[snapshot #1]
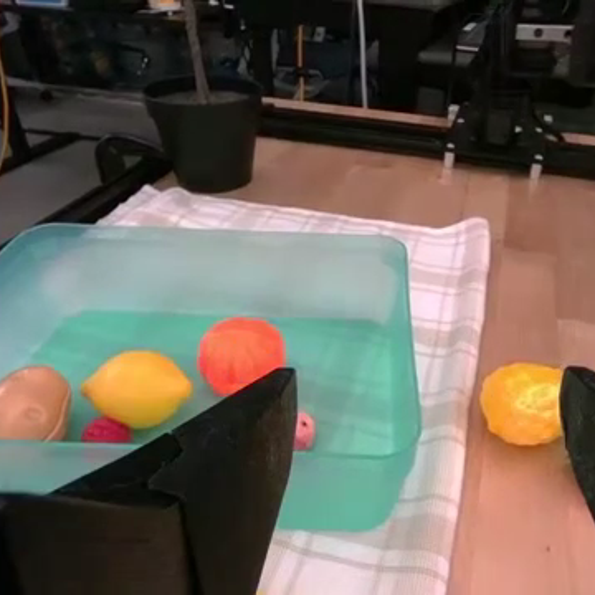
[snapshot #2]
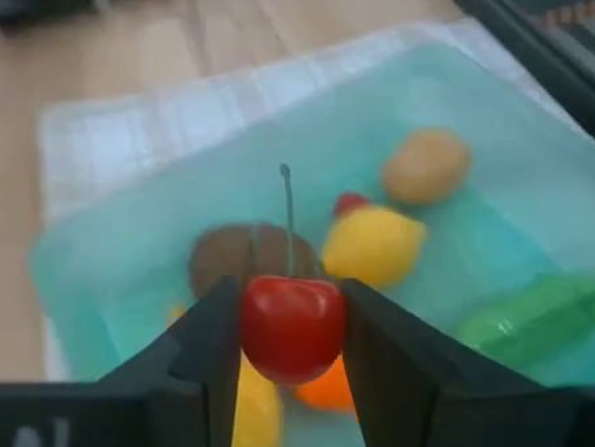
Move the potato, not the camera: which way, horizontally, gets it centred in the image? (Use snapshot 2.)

Left.

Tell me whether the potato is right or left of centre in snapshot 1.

Left.

